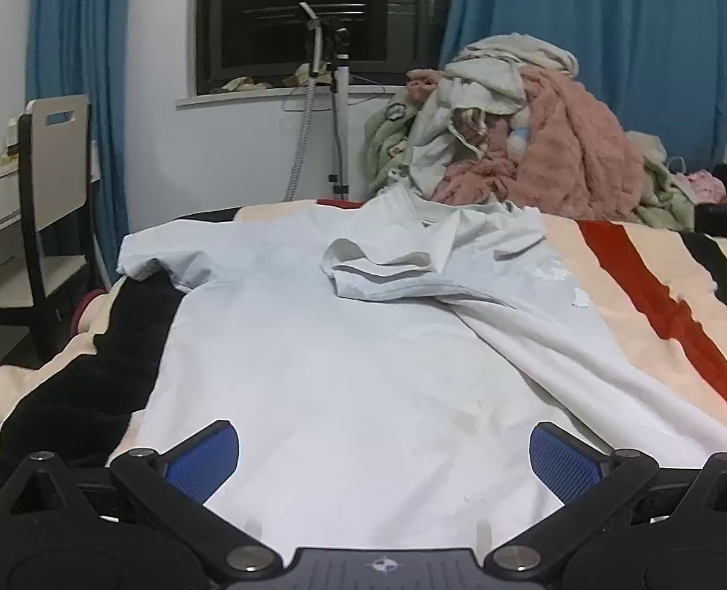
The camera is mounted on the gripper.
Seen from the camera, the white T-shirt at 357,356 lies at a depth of 34.9 centimetres.
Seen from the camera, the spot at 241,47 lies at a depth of 164.3 centimetres.
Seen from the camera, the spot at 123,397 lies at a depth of 27.6 centimetres.
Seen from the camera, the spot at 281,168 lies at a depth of 172.2 centimetres.
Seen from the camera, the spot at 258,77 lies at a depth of 168.8 centimetres.
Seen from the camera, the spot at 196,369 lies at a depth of 32.0 centimetres.
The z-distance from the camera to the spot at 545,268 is 49.5 centimetres.
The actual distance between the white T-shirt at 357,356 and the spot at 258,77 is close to 169.6 centimetres.
